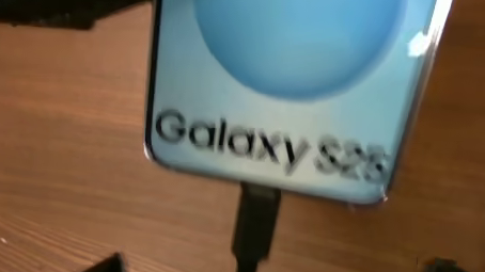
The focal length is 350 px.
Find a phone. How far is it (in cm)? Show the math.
Location: (296, 37)
Endpoints: (151, 61), (424, 81)
Size in the image = √((424 - 151)² + (81 - 61)²) = 274 px
Real size ≈ 6.5 cm
Depth = focal length · real size / size in the image = 350 · 6.5 / 274 = 8.3 cm
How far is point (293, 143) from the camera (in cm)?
8.8
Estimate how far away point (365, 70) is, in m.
0.080
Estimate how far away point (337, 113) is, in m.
0.085
